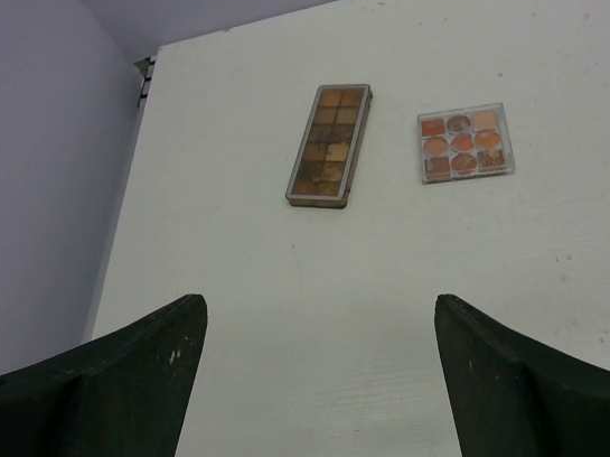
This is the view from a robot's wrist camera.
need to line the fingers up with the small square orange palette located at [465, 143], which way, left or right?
right

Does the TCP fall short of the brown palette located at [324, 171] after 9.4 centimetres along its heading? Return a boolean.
true

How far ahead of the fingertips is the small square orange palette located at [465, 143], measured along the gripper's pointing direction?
21.0 centimetres

